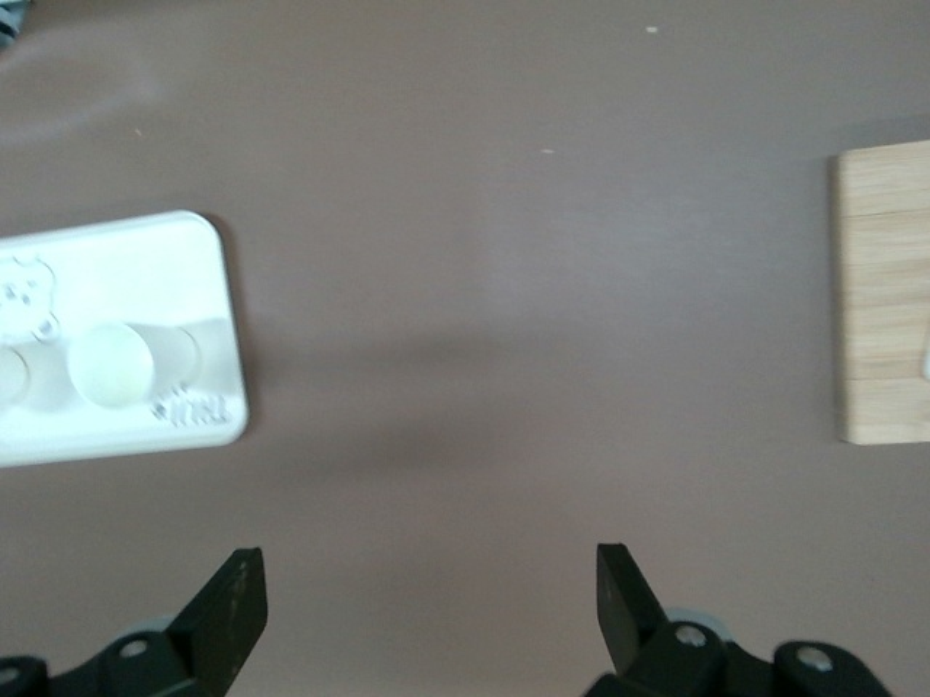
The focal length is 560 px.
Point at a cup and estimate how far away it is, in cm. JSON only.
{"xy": [121, 363], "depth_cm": 46.8}
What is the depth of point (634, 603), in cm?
11.7
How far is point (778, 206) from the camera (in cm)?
46.1
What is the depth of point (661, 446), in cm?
49.4
